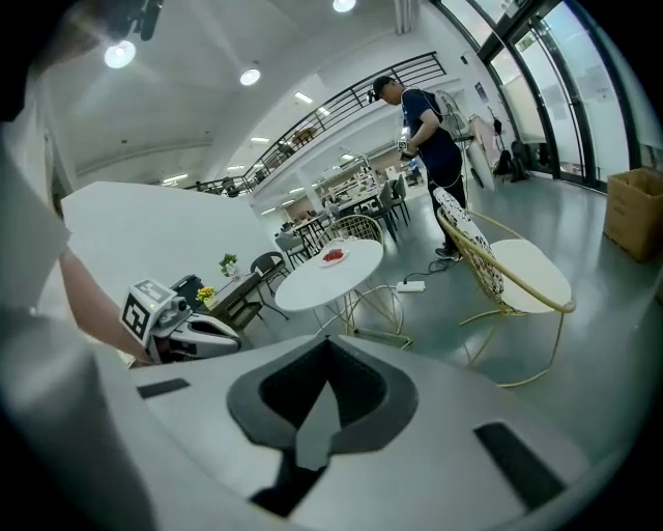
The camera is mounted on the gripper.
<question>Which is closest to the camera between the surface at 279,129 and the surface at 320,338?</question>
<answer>The surface at 320,338</answer>
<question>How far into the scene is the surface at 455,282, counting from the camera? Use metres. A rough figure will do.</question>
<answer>1.0 metres</answer>
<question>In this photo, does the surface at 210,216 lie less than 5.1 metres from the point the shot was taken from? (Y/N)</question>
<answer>Y</answer>
